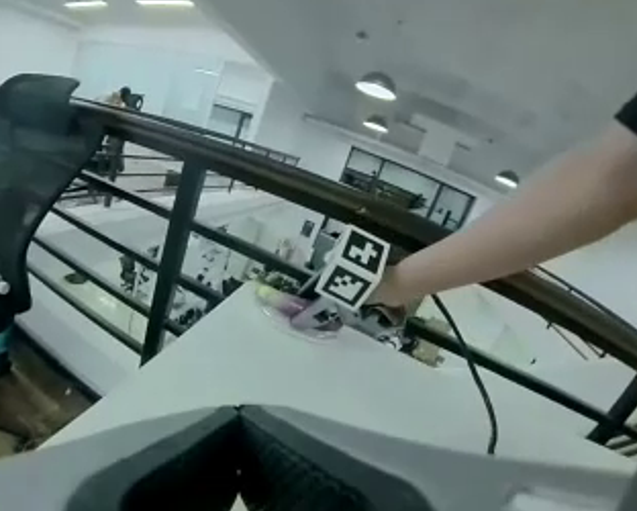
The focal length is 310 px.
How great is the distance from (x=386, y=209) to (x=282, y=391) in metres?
0.463

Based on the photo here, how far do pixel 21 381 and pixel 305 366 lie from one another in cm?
118.6

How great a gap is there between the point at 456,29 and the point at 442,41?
1.149 feet

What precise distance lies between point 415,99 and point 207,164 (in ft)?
19.492

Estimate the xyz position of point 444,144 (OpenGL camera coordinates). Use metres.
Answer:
(2.598, 2.223, -6.150)

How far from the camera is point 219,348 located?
40.4 cm

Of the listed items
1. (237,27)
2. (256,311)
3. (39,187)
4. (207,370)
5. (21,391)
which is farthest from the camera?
(237,27)

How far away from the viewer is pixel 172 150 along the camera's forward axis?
2.401 ft

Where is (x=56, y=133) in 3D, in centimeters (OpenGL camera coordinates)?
(-72.8, 36.6, -64.4)

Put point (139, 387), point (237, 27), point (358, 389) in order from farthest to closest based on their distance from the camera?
1. point (237, 27)
2. point (358, 389)
3. point (139, 387)

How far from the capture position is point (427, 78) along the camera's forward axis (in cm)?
481.0

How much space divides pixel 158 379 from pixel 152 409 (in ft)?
0.147

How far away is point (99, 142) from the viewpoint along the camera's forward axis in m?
0.682

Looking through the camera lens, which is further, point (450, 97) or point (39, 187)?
point (450, 97)

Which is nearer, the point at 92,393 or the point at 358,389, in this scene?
the point at 358,389

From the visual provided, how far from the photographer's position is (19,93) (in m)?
0.582

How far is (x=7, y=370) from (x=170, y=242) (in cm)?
92.0

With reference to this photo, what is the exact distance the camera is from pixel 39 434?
2.238ft

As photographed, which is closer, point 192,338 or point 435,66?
point 192,338

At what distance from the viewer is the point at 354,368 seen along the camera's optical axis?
0.515 metres

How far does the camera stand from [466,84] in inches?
182.67

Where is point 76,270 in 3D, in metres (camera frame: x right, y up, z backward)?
(-0.881, -0.055, -0.907)

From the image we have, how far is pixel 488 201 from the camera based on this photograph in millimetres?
7385
